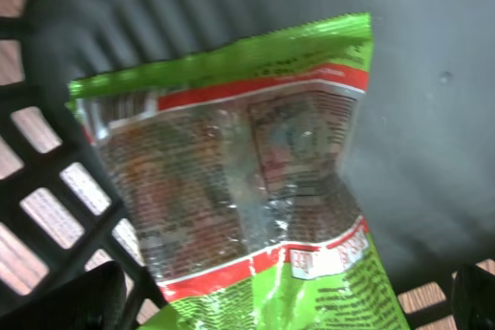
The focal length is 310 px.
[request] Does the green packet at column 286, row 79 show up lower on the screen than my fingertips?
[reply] No
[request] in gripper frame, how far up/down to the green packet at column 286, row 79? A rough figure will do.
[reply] 5 centimetres up
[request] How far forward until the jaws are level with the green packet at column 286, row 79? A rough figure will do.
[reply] Roughly 6 centimetres
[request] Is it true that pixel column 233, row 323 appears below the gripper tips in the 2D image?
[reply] Yes
